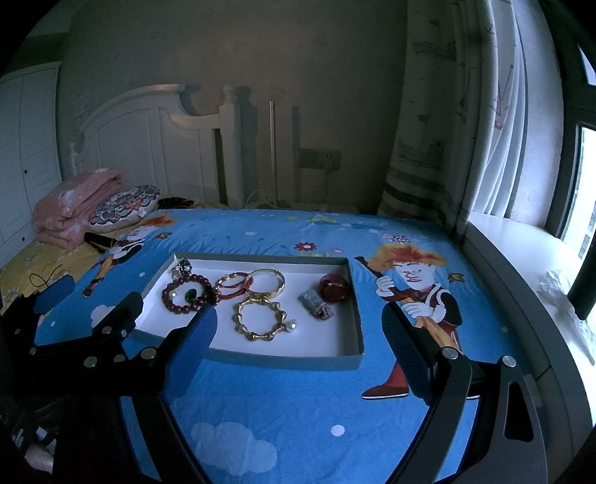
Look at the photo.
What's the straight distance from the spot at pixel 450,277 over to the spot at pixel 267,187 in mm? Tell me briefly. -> Just about 866 millimetres.
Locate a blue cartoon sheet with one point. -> 298,409
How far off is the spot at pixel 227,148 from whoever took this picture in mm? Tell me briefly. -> Estimated at 916 millimetres.
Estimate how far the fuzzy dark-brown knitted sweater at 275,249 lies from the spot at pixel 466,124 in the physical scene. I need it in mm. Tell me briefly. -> This photo doesn't show any fuzzy dark-brown knitted sweater.
